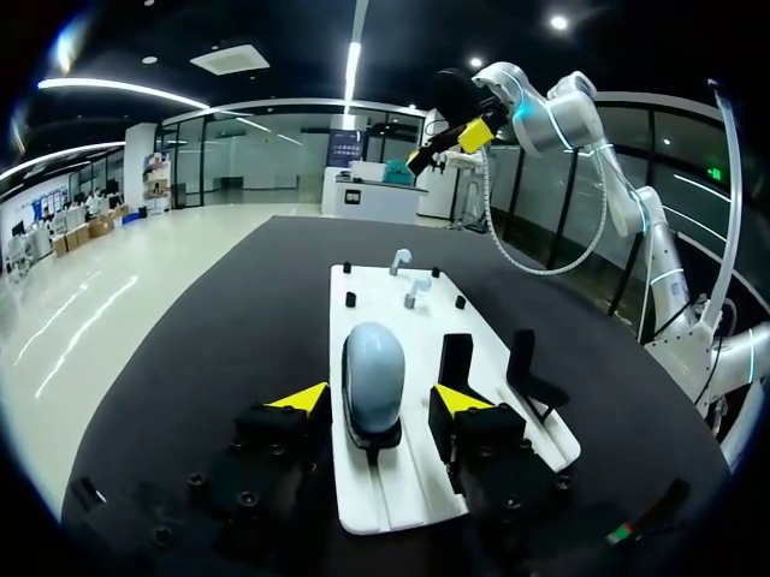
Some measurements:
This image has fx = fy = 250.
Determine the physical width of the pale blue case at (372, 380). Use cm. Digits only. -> 2.4
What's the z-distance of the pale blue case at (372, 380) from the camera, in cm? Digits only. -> 9.7
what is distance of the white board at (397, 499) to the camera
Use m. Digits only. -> 0.090
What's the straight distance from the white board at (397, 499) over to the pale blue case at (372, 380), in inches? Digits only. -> 2.5
